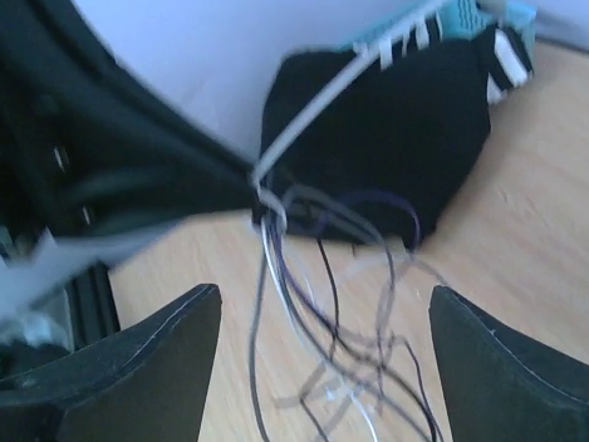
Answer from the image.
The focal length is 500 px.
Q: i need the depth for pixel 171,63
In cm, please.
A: 70.6 cm
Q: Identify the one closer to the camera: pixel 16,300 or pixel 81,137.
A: Pixel 81,137
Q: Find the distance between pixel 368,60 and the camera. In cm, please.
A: 63.1 cm
